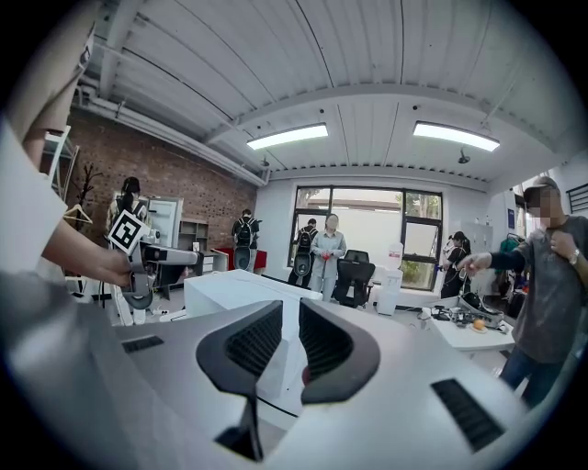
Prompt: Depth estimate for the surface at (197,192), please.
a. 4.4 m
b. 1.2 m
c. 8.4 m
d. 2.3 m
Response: d

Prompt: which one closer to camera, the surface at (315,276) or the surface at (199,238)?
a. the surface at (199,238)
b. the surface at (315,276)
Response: b

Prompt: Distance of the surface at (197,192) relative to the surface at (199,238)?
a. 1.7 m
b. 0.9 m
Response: b

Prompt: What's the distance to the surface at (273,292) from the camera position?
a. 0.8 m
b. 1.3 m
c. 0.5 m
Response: c

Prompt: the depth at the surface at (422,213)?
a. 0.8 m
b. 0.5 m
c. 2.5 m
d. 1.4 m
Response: c

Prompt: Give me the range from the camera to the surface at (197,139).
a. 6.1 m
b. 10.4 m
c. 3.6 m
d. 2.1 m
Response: d

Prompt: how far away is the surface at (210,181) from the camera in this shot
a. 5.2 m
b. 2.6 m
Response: b

